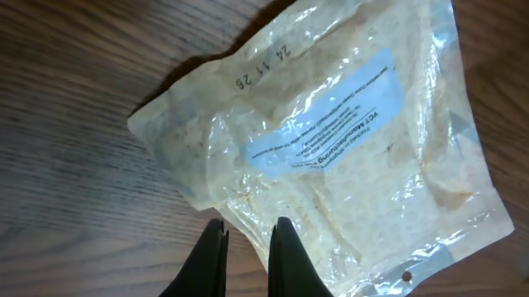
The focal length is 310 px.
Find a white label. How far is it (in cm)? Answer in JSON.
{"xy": [305, 147], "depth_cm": 12.8}
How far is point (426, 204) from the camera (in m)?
0.185
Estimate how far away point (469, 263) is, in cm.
27.5
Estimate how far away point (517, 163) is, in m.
0.229
